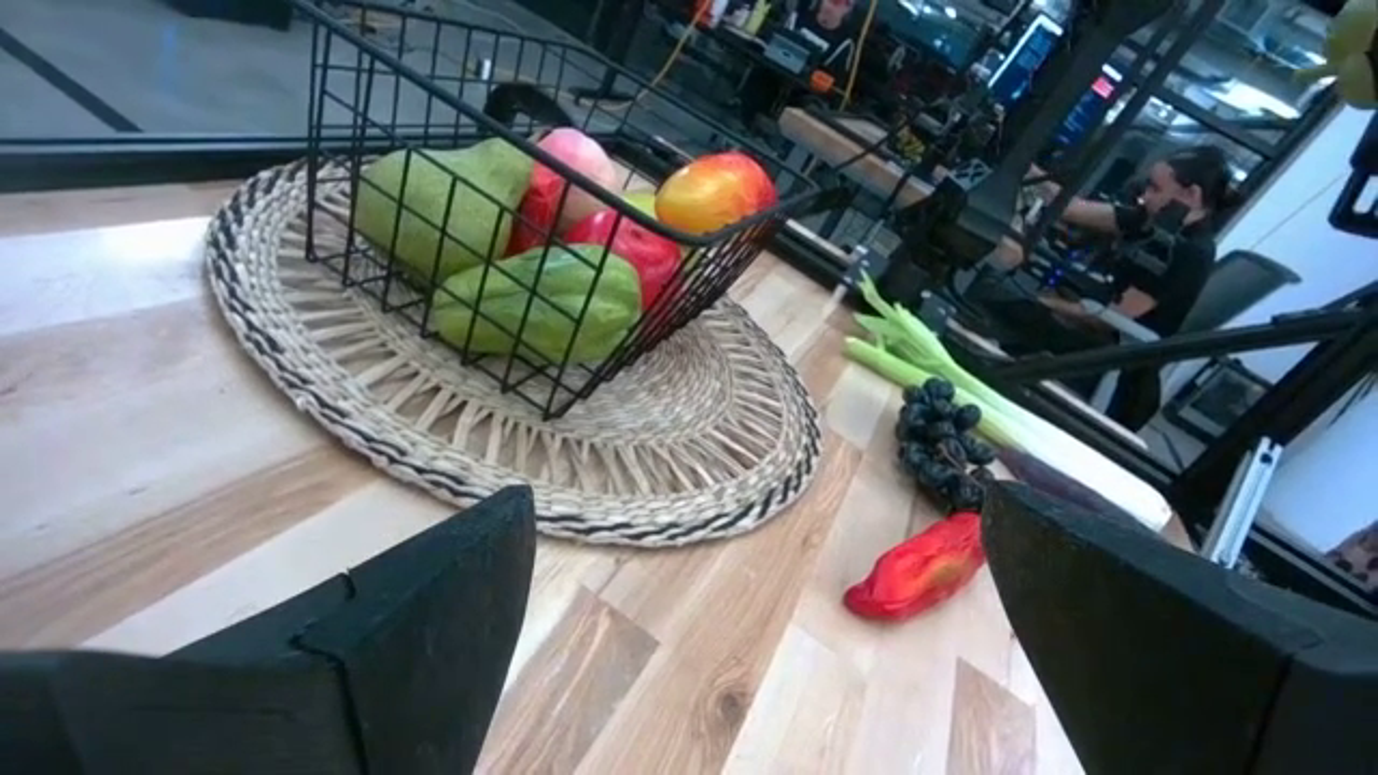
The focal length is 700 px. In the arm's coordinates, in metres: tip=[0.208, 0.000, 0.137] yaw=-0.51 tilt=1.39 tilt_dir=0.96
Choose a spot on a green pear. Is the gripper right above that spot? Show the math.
Green pear: at (453, 175)
Where the gripper would land: below the image
Offset right in the image ≈ -0.108 m
Offset up in the image ≈ 0.259 m
Image right, in the arm's axes = (cos(yaw), sin(yaw)) = (cos(-0.51), sin(-0.51)) = (0.873, -0.488)
Image up, in the arm's axes = (-sin(yaw), cos(yaw)) = (0.488, 0.873)
Move = offset right · image right + offset up · image up = -0.108 · (0.873, -0.488) + 0.259 · (0.488, 0.873) = (0.032, 0.279) m
Goal = tip + move = (0.208, 0.000) + (0.032, 0.279) = (0.240, 0.279) m
Length of the move = √(0.032² + 0.279²) = 0.281 m
Lined up (within 0.02 m)? 0.281 ≥ 0.02, so no
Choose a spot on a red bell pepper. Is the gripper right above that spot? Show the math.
Red bell pepper: at (926, 569)
Where the gripper would land: below the image
Offset right in the image ≈ 0.182 m
Offset up in the image ≈ 0.172 m
Image right, in the arm's axes = (cos(yaw), sin(yaw)) = (cos(-0.51), sin(-0.51)) = (0.873, -0.488)
Image up, in the arm's axes = (-sin(yaw), cos(yaw)) = (0.488, 0.873)
Move = offset right · image right + offset up · image up = 0.182 · (0.873, -0.488) + 0.172 · (0.488, 0.873) = (0.243, 0.061) m
Goal = tip + move = (0.208, 0.000) + (0.243, 0.061) = (0.451, 0.061) m
Length of the move = √(0.243² + 0.061²) = 0.251 m
Lined up (within 0.02 m)? 0.251 ≥ 0.02, so no
